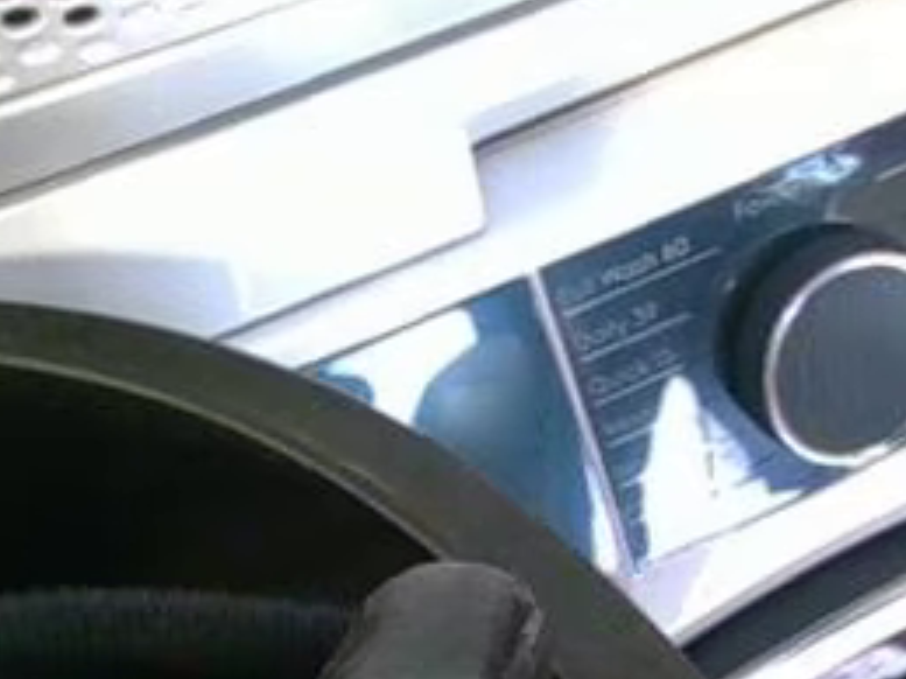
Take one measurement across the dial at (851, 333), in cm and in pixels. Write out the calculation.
True span ≈ 5.0 cm
Edges: (785, 438), (905, 249)
Apparent span = √((905 - 785)² + (438 - 249)²) = 224 px
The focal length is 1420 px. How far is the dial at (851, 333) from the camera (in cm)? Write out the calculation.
Depth = focal length · true span / apparent span = 1420 · 5.0 / 224 = 31.7 cm
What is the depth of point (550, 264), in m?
0.29
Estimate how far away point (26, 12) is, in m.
0.20
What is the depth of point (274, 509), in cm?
15.9
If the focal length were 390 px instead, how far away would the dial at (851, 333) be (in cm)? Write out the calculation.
Depth = focal length · true span / apparent span = 390 · 5.0 / 224 = 8.7 cm
